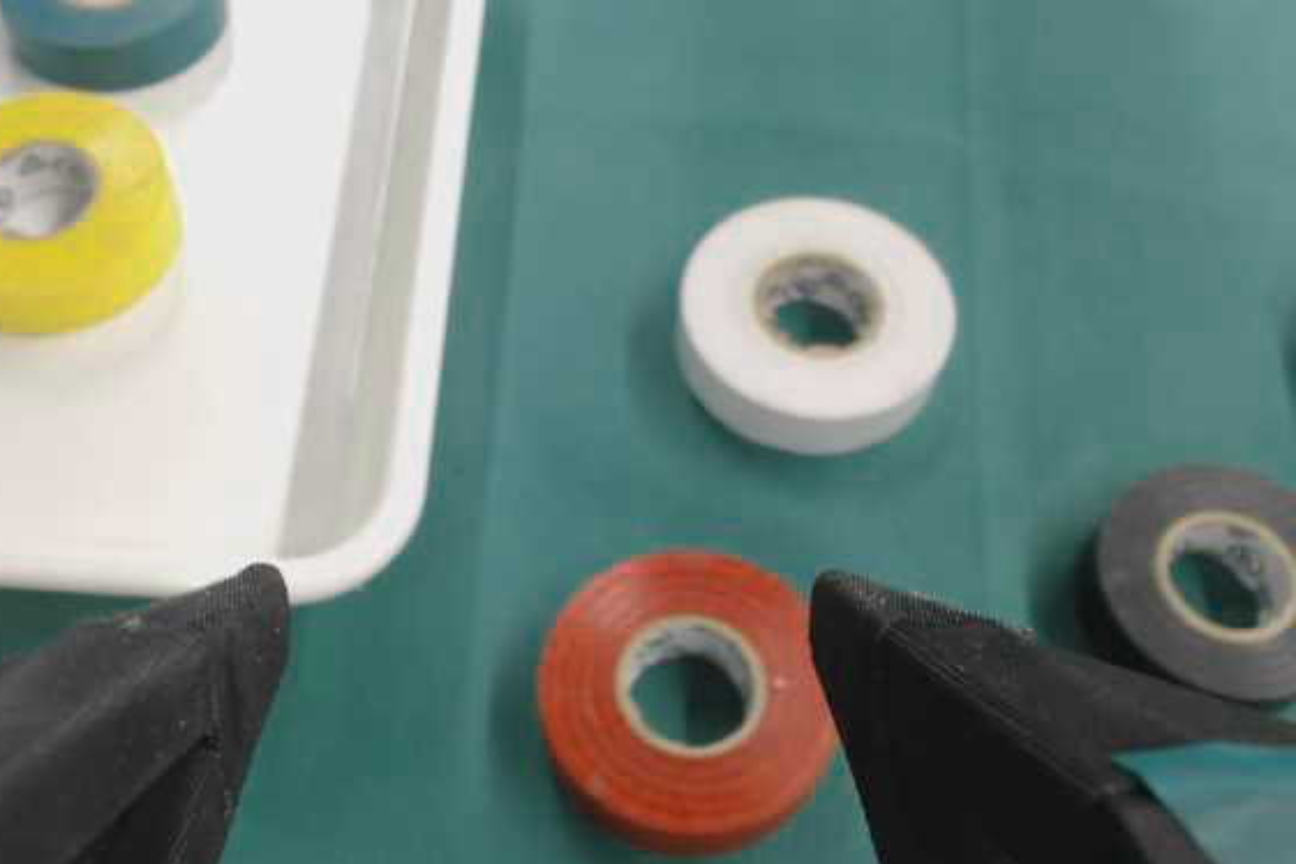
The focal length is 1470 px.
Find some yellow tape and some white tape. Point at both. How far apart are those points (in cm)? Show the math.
Yellow tape: pixel (40, 209), depth: about 43.6 cm
White tape: pixel (784, 391), depth: about 39.9 cm
Gap in the image plane: about 22.2 cm
Depth gap = 43.6 - 39.9 = 3.7 cm
Distance = sqrt(gap in the image plane^2 + depth gap^2) = sqrt(22.2^2 + 3.7^2) = 22.5 cm
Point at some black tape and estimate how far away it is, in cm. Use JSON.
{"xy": [1232, 518], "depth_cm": 38.3}
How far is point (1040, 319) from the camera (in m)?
0.434
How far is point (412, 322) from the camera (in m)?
0.378
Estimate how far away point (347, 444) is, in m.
0.408
